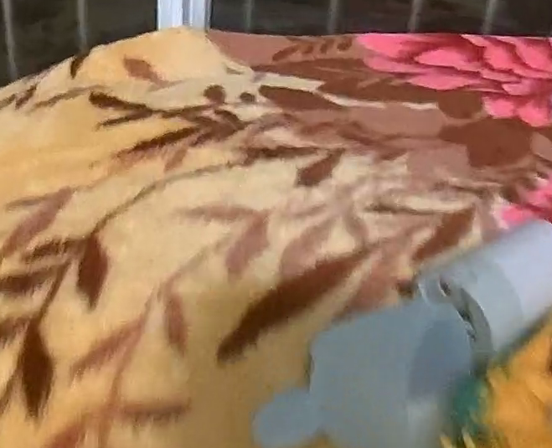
Along the optical axis, point <480, 6> is offset behind point <286, 435> by 46.4 centimeters.
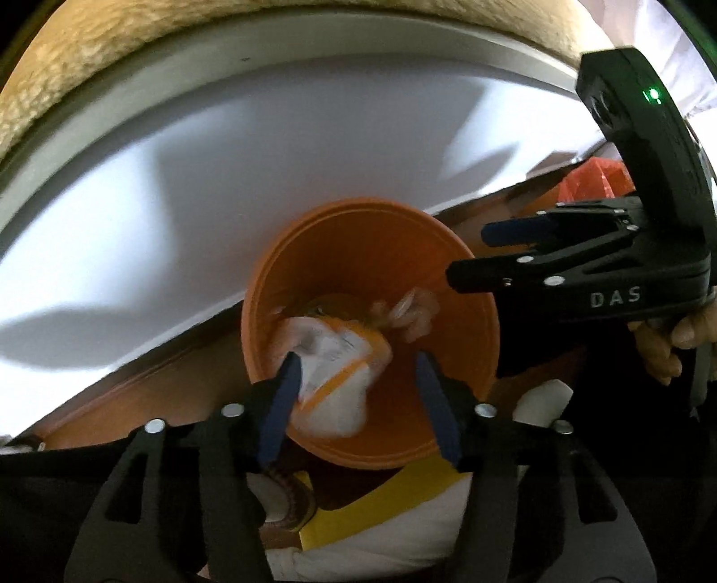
Along the optical axis, point <154, 349> is offset behind point <379, 452> by 9.9 centimeters.
